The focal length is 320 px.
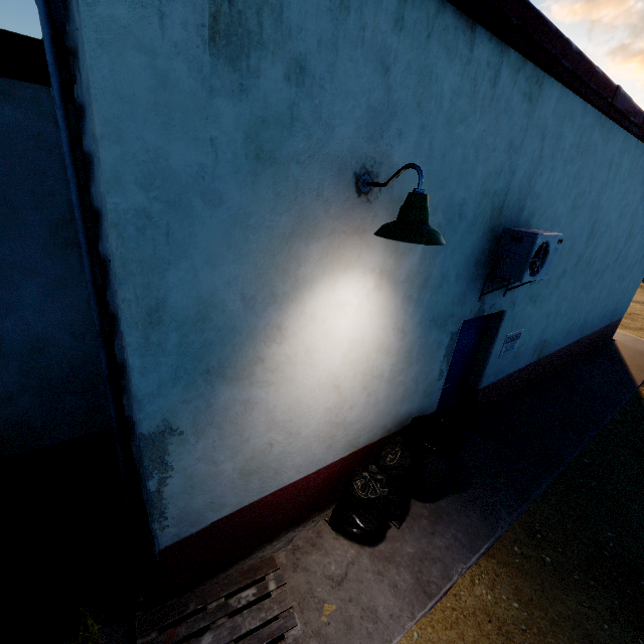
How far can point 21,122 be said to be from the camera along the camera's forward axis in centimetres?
235

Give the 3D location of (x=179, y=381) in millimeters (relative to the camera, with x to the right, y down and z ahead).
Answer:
(-931, 391, 2105)

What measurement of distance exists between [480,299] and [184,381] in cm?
358

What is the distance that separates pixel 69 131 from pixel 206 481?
2592mm

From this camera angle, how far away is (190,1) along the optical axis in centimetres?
144

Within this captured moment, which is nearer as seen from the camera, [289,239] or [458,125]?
[289,239]

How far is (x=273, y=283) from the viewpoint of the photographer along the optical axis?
2.24 m

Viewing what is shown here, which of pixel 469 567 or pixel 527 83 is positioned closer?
pixel 527 83

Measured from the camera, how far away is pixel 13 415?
9.86 ft

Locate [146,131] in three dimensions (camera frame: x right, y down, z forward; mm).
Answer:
(-828, -899, 1518)

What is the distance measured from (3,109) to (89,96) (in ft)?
4.97

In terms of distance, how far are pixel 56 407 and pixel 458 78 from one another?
183 inches

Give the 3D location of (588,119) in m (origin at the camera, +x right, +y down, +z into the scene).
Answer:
(3.29, -2.51, 3.98)

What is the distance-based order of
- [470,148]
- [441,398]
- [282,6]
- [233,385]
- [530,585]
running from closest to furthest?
[282,6], [233,385], [470,148], [530,585], [441,398]

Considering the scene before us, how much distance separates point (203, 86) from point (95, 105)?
0.50 meters

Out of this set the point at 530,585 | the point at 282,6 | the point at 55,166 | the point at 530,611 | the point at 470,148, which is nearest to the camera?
the point at 282,6

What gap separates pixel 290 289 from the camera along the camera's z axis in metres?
2.34

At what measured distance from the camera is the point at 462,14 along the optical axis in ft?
7.57

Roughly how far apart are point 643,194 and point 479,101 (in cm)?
644

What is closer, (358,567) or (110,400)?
(110,400)

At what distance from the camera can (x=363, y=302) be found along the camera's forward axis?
2.85 meters

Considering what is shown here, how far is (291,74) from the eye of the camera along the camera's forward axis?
1.79 m

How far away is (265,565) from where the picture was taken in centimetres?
312
